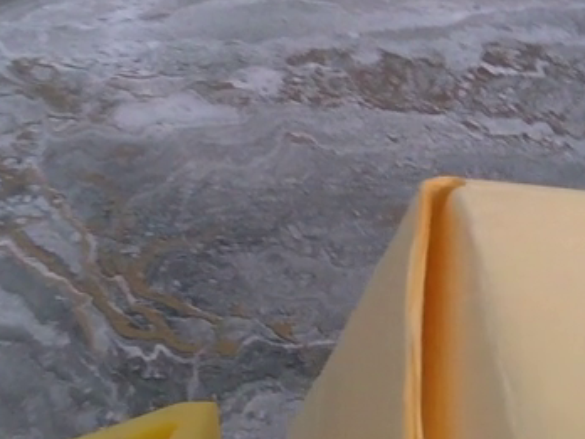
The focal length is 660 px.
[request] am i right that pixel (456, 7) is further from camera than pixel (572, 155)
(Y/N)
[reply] Y.
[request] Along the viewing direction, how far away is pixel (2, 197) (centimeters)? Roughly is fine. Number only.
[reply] 19
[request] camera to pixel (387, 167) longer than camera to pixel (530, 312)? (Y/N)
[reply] Y.
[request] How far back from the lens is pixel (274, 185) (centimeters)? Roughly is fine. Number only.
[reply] 20
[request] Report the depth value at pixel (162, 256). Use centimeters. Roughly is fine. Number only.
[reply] 18
